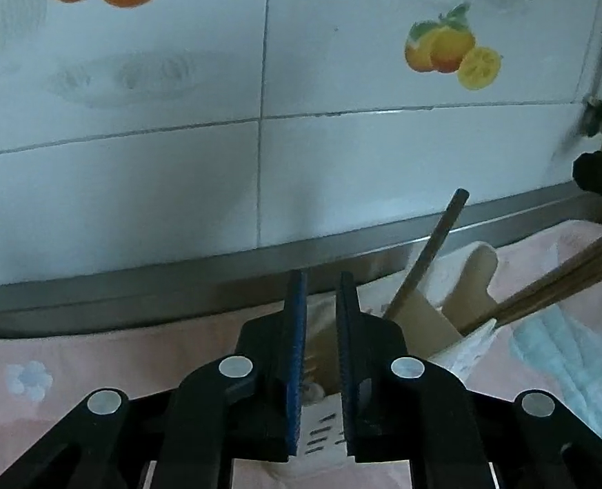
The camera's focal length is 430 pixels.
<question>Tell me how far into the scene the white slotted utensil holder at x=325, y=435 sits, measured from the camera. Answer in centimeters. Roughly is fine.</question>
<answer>26 cm</answer>
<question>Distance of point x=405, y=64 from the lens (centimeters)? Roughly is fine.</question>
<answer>27 cm</answer>
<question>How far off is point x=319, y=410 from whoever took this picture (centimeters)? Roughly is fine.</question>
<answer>22 cm</answer>
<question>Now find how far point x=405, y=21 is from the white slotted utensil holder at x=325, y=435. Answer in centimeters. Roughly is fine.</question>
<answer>28 cm</answer>
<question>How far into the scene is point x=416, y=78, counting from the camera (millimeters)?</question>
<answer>281 mm</answer>
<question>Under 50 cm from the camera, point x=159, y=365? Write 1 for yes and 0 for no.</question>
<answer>1</answer>
